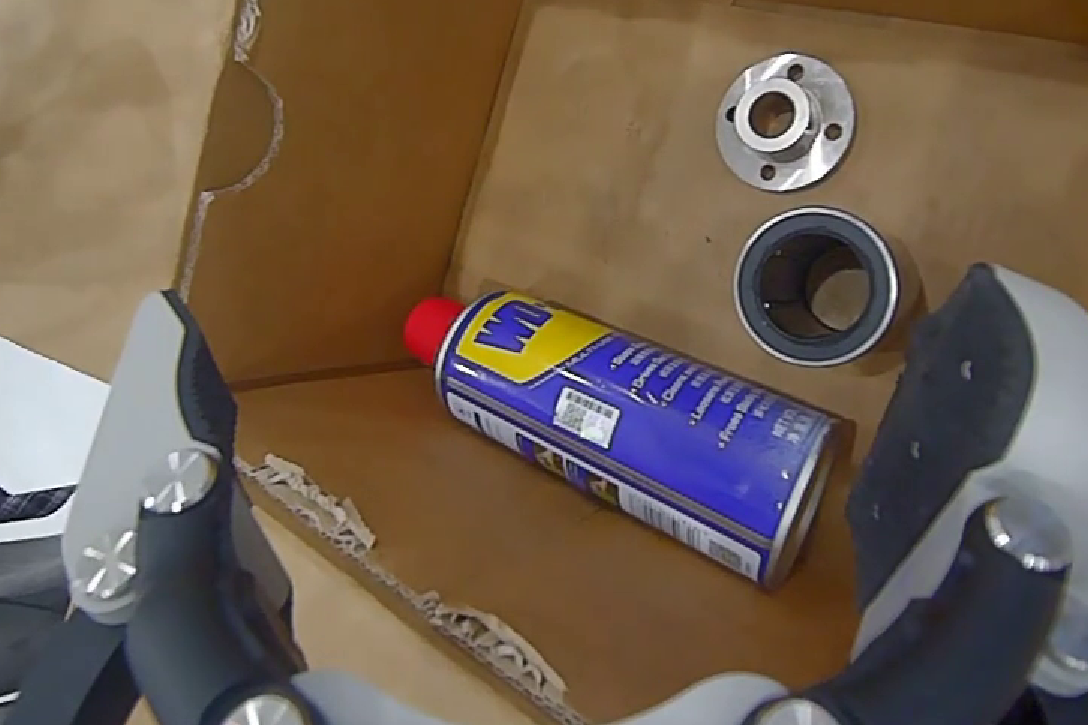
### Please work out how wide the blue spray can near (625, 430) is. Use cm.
Approximately 6.2 cm.

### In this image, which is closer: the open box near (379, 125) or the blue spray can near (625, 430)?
The blue spray can.

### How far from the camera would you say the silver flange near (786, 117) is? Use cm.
Approximately 29.7 cm.

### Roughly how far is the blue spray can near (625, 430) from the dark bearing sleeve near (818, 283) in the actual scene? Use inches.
Approximately 3.6 in.

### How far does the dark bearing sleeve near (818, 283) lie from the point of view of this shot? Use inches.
Approximately 10.6 in.

